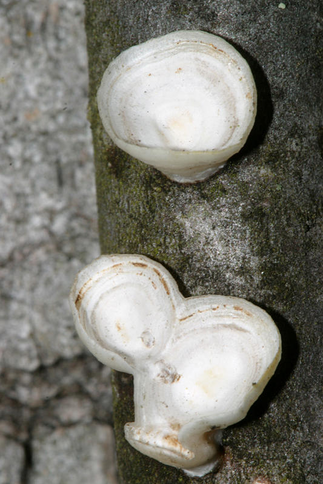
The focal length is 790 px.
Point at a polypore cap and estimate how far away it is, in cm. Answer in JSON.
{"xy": [175, 354], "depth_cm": 6.7}
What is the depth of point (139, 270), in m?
0.068
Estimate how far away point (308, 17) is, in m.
0.071
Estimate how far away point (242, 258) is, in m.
0.069
